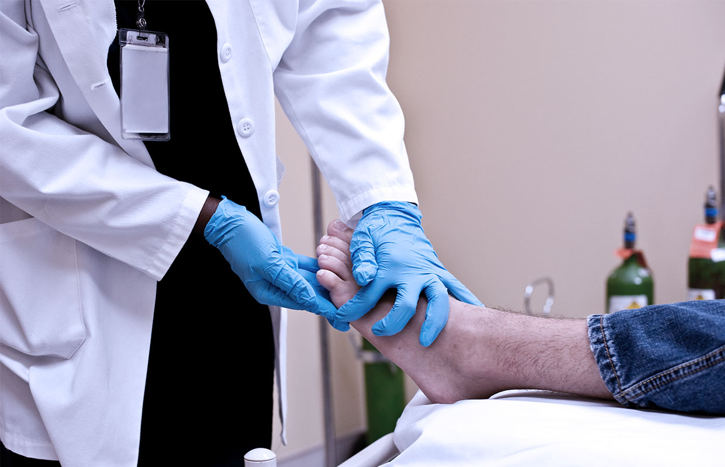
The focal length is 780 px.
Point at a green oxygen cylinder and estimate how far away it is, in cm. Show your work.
Pixel: (382, 392)
Opposite edges: (365, 339), (385, 434)
Span in the image = sqrt((385 - 365)^2 + (434 - 339)^2) = 97 px
Physical span ≈ 25.2 cm
Distance from the camera = focal length * physical span / span in the image = 780 * 25.2 / 97 = 202.6 cm
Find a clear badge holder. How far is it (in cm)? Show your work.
Pixel: (144, 85)
Opposite edges: (141, 30), (145, 139)
Span in the image = sqrt((145 - 141)^2 + (139 - 30)^2) = 109 px
Physical span ≈ 13.1 cm
Distance from the camera = focal length * physical span / span in the image = 780 * 13.1 / 109 = 93.7 cm
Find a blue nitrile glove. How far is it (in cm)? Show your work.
Pixel: (400, 269)
Opposite edges: (371, 205), (431, 343)
Span in the image = sqrt((431 - 371)^2 + (343 - 205)^2) = 150 px
Physical span ≈ 19.2 cm
Distance from the camera = focal length * physical span / span in the image = 780 * 19.2 / 150 = 99.8 cm
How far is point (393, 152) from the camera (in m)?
1.069
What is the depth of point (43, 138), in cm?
89.9
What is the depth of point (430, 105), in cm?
212.2
